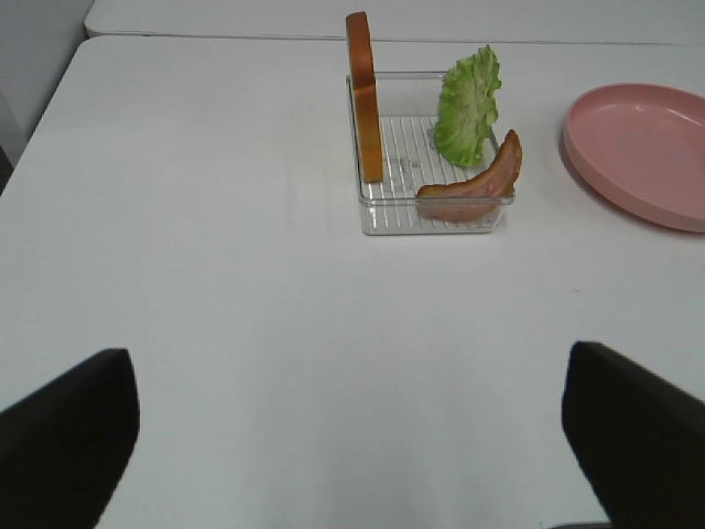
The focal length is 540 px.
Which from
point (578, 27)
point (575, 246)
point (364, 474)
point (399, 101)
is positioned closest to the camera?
point (364, 474)

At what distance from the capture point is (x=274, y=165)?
0.543 metres

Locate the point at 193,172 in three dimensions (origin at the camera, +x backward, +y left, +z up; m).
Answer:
(-0.531, 0.152, 0.066)

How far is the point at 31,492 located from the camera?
8.3cm

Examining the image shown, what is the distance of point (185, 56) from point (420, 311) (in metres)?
0.440

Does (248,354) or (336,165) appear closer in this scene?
(248,354)

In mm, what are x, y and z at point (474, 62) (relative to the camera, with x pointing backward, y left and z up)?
(-542, -123, 177)

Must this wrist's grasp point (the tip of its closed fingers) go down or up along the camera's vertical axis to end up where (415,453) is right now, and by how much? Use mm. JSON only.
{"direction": "down", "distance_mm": 109}

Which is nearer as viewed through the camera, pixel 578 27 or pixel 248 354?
pixel 248 354

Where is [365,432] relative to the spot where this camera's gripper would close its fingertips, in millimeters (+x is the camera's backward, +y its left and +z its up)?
(-248, -10, -98)

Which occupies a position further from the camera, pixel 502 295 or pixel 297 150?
pixel 297 150

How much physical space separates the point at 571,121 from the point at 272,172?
0.318m

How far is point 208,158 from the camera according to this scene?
54.5cm

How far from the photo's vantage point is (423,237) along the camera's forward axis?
49.1 centimetres

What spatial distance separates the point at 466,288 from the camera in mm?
455

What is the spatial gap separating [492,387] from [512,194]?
16.2cm

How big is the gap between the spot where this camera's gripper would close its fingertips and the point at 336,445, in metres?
0.263

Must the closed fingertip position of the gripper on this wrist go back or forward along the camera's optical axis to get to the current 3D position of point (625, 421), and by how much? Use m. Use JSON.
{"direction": "back", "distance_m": 0.022}

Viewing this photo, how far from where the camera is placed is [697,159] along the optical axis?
0.572 meters

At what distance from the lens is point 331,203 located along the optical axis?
0.513 meters

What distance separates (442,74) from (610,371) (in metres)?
0.514

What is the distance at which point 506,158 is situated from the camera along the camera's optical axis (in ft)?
1.552

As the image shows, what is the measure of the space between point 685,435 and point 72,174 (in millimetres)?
547

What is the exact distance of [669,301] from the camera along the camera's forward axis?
0.456m

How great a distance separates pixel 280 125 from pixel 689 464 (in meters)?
0.543

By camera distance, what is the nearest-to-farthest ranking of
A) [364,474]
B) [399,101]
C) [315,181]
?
[364,474] → [315,181] → [399,101]

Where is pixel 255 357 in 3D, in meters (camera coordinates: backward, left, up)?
(-0.402, 0.070, -0.087)
